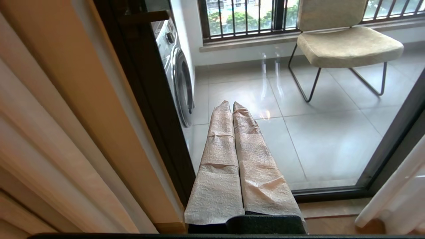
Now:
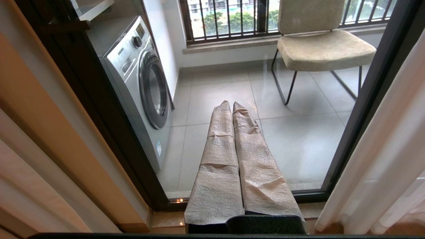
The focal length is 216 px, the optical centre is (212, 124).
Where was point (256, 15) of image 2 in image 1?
[273, 13]
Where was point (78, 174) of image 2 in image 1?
[125, 173]
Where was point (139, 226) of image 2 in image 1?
[174, 225]
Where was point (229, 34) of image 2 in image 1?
[246, 31]
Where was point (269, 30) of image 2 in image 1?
[286, 28]
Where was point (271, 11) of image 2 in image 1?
[289, 9]
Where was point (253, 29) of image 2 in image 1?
[270, 26]
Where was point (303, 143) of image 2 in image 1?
[330, 139]
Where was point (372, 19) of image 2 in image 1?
[390, 15]
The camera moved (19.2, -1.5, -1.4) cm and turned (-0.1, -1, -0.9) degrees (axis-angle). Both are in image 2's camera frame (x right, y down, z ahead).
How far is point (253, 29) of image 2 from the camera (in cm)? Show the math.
Same point in image 1: (270, 26)
Lens distortion: small
Without the rotation = (270, 26) rotated by (0.1, 1, 0.9) degrees = (276, 26)
Shift in x = 276 − 253 = 23 px
Pixels from centre = 276 − 212 = 64 px
Depth = (focal length × move right − pixels from centre × move ahead) / shift = (216 × 19.2 − 64 × (-1.4)) / 23 = (4147.2 − (-89.6)) / 23 = 4236.8 / 23 = 184.2 cm
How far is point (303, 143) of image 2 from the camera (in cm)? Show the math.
Same point in image 1: (330, 139)
Lens distortion: small
Without the rotation = (330, 139) rotated by (0.1, 1, 0.9) degrees = (335, 141)
Shift in x = 335 − 303 = 32 px
Pixels from centre = 335 − 212 = 123 px
Depth = (focal length × move right − pixels from centre × move ahead) / shift = (216 × 19.2 − 123 × (-1.4)) / 32 = (4147.2 − (-172.2)) / 32 = 4319.4 / 32 = 135.0 cm
